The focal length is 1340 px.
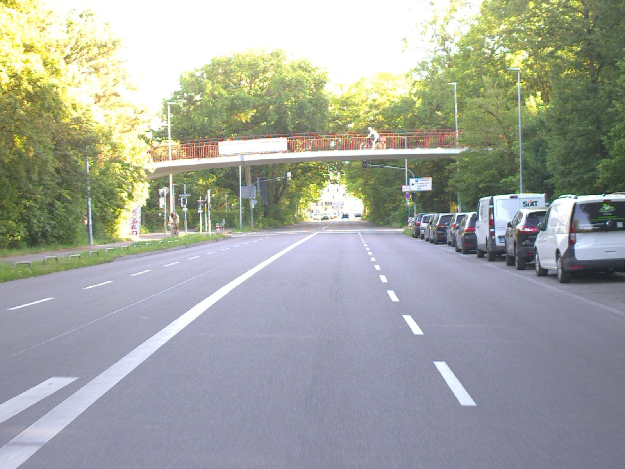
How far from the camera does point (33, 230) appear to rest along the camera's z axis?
5335 cm

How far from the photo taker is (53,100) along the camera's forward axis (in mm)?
49698

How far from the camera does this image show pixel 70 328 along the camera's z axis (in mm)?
16926

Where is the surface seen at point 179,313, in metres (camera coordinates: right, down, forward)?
(-1.90, 1.12, 19.10)

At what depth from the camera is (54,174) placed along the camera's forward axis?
55648 mm

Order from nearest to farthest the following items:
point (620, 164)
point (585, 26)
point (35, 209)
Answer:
point (620, 164) → point (585, 26) → point (35, 209)

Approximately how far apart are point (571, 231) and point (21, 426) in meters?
20.1

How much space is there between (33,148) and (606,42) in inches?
865

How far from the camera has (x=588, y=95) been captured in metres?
49.5

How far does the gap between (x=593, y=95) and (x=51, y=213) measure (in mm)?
22006

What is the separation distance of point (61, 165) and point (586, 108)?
1926cm

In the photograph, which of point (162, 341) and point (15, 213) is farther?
point (15, 213)

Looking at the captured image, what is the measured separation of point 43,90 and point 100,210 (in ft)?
61.5

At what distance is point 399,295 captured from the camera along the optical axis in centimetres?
2370

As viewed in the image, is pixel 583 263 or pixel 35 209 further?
pixel 35 209

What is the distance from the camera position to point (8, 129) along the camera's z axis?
47.6m

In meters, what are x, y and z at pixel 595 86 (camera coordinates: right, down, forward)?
(10.47, -5.44, 49.66)

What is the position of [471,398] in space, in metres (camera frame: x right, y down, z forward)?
(1.30, 1.33, 10.94)

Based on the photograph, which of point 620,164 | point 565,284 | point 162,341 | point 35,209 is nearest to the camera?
point 162,341

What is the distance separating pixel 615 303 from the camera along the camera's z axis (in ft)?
71.9

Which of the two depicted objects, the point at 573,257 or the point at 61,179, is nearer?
the point at 573,257

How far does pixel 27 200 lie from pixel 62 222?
390 centimetres

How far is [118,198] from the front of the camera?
74144 mm
